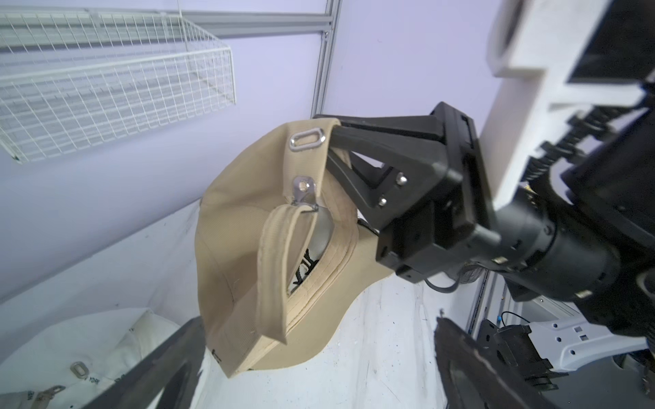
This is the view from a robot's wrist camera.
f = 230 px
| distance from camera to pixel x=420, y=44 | 57.3cm |
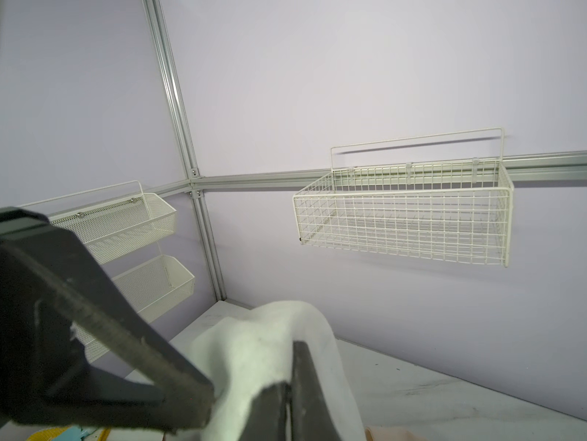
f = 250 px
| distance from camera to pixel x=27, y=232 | 8.1cm |
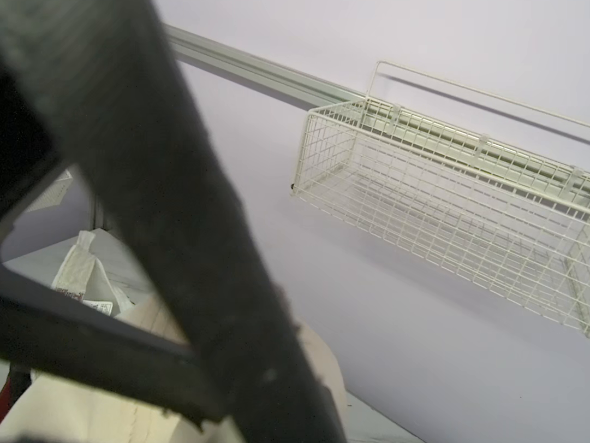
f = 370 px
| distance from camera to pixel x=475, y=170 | 39.4cm |
